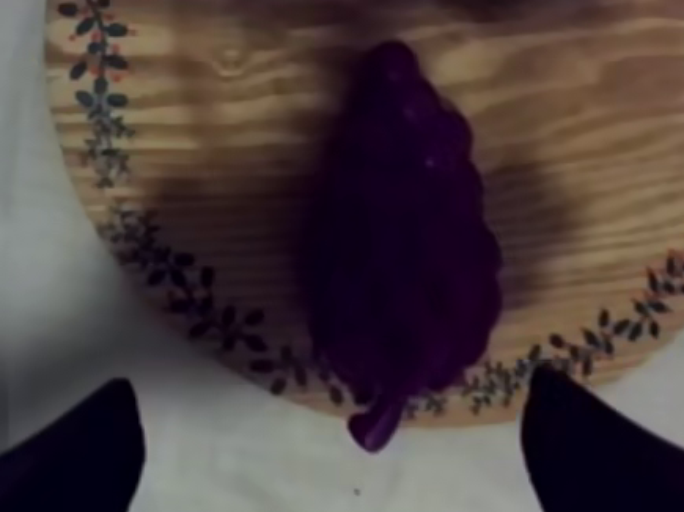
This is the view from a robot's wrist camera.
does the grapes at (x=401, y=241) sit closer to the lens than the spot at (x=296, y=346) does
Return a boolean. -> true
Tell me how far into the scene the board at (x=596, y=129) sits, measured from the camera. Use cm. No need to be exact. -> I'd say 21 centimetres.
